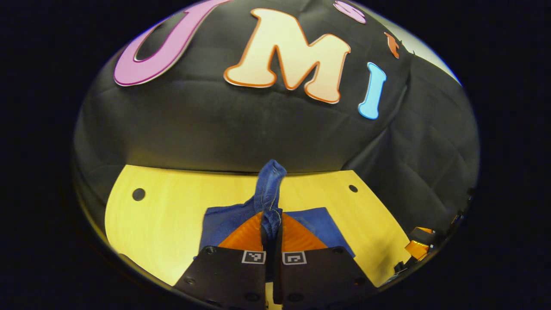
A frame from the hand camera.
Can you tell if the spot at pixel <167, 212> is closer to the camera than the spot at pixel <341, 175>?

Yep.

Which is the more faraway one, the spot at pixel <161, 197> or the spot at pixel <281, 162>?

The spot at pixel <281, 162>.

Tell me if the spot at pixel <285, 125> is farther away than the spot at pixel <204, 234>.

Yep.

